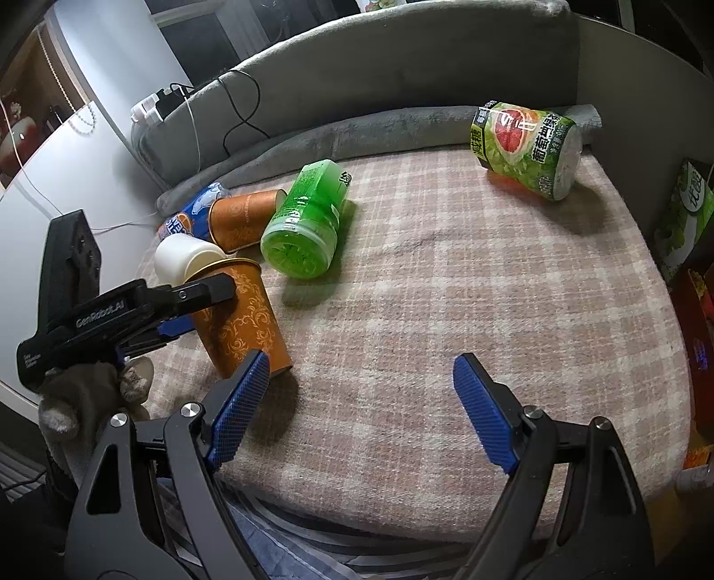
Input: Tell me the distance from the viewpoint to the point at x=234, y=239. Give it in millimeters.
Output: ~286 mm
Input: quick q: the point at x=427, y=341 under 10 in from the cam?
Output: Yes
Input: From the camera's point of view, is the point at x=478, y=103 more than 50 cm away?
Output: No
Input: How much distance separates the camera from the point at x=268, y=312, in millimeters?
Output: ~187 mm
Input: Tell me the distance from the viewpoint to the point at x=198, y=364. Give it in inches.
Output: ~9.5 in
